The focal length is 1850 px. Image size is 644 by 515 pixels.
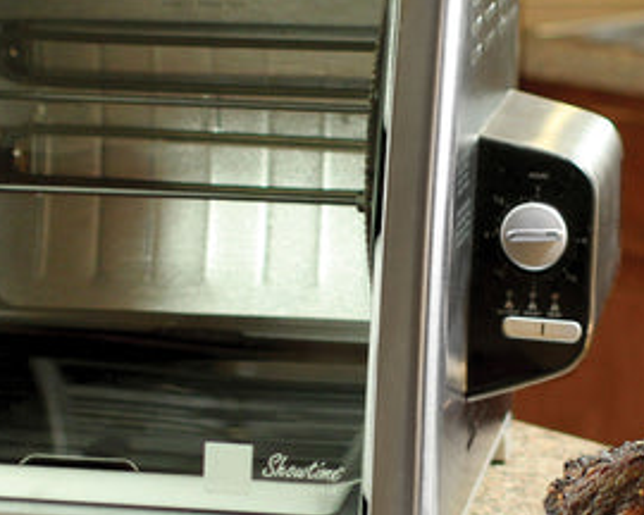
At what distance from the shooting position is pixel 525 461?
3.90 feet

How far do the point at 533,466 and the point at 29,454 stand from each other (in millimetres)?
351

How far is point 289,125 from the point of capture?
3.48ft

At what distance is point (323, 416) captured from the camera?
1011mm

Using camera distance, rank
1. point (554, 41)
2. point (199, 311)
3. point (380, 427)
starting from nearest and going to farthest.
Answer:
point (380, 427), point (199, 311), point (554, 41)

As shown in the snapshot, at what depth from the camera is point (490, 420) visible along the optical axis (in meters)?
1.12

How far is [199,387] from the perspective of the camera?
1.06 meters

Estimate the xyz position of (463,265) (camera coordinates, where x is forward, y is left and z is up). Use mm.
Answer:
(959, -74, -4)

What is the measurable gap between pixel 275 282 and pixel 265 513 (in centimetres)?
21

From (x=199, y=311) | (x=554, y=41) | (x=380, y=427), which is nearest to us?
(x=380, y=427)

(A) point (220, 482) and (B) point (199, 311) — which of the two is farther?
(B) point (199, 311)

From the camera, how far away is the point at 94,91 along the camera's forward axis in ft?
3.43

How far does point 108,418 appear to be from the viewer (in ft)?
3.33

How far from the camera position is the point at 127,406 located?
103 centimetres

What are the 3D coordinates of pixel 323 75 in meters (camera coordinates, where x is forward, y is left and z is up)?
(1.03, 0.00, 0.10)

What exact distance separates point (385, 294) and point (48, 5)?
0.28 metres

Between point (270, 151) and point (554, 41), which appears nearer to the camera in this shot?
point (270, 151)

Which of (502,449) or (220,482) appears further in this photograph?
(502,449)

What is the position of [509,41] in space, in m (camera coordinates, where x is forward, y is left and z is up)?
(1.12, -0.11, 0.13)

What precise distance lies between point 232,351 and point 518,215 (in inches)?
9.3

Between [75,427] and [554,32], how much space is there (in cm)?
151

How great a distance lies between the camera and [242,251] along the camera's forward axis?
1142 millimetres

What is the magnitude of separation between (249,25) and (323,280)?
0.17 metres
